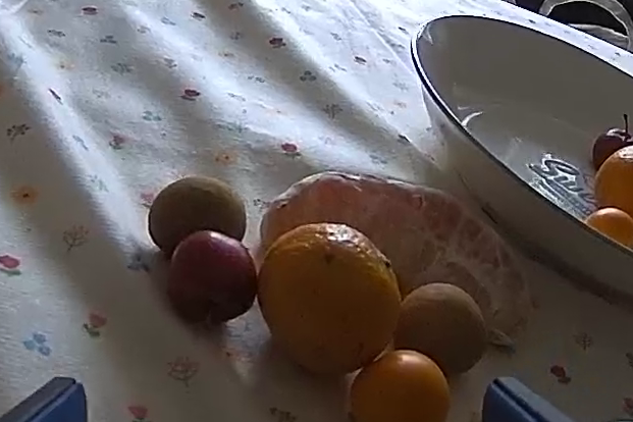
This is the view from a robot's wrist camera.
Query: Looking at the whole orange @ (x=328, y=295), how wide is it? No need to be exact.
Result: Around 4 centimetres across.
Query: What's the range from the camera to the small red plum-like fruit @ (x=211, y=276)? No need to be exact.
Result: It's roughly 20 centimetres from the lens.
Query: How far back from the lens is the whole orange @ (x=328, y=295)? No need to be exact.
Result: It's about 19 centimetres away.
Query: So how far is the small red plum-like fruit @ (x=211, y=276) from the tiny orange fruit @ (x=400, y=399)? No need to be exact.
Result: Roughly 6 centimetres.
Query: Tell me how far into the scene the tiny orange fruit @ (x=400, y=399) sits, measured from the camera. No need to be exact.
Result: Roughly 18 centimetres from the viewpoint.
